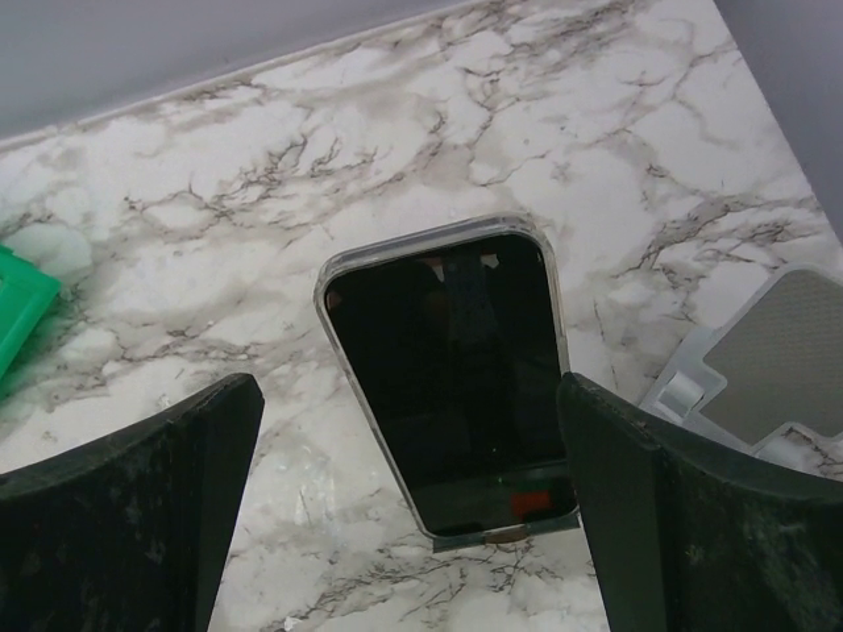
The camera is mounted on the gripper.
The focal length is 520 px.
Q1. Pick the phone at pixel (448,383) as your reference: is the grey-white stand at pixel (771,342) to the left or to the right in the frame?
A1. right

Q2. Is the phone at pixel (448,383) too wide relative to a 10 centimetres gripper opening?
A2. nope

